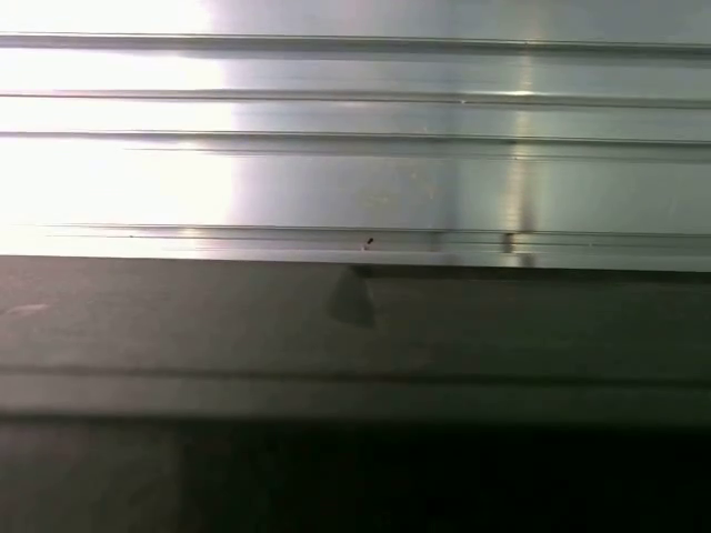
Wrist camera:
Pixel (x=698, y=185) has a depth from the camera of 19cm.
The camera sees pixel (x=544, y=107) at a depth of 19cm.
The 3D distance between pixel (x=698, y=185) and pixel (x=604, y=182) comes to 4cm.
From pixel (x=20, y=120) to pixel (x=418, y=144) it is 17cm.
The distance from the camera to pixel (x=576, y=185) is 19cm.
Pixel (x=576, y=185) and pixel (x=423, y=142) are 7cm apart.
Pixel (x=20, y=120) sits 19cm from the camera.
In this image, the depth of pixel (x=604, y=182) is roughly 19cm.
